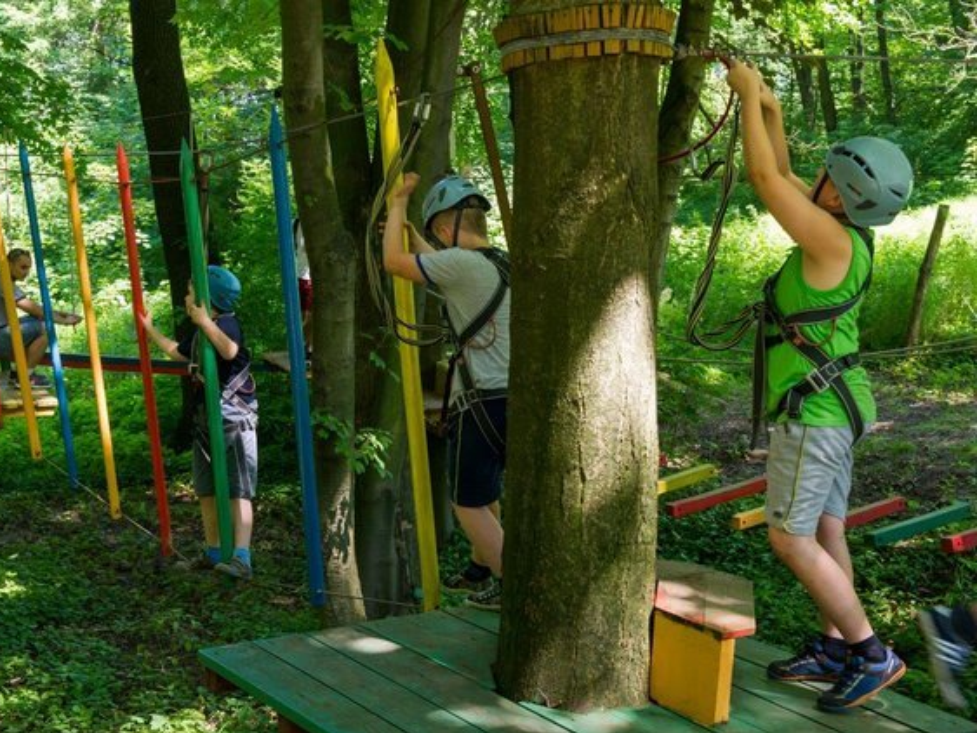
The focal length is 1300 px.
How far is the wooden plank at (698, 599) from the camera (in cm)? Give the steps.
Edges: (656, 585), (755, 615)
Actual size: about 26.8 cm
Size in pixels = sqrt((755 - 656)^2 + (615 - 585)^2) = 103 px
Depth = focal length * actual size / size in pixels = 1300 * 26.8 / 103 = 338.3 cm
